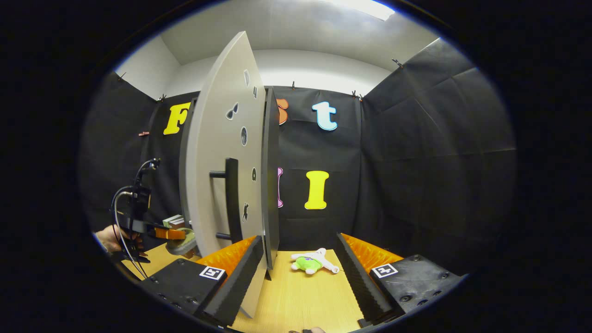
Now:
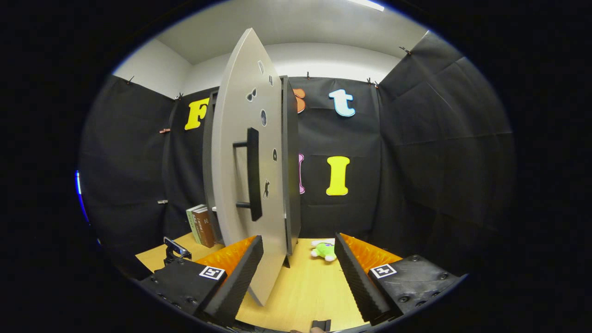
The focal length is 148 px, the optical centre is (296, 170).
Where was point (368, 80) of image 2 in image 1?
[353, 93]
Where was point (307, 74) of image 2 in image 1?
[292, 83]
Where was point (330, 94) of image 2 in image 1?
[313, 106]
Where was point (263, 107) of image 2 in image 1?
[244, 124]
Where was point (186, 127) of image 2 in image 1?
[164, 132]
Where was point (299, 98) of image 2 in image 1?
[282, 109]
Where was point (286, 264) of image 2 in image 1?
[268, 277]
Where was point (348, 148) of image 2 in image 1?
[328, 162]
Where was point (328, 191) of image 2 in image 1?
[306, 205]
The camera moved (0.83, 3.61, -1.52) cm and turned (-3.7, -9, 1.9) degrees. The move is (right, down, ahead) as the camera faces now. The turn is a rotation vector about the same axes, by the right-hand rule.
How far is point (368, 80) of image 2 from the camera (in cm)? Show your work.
In image 1: (353, 93)
Lens distortion: too large to triangulate
Estimated depth: about 89.5 cm
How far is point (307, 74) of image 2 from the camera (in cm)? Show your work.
In image 1: (292, 83)
Lens distortion: too large to triangulate
Estimated depth: about 93.8 cm
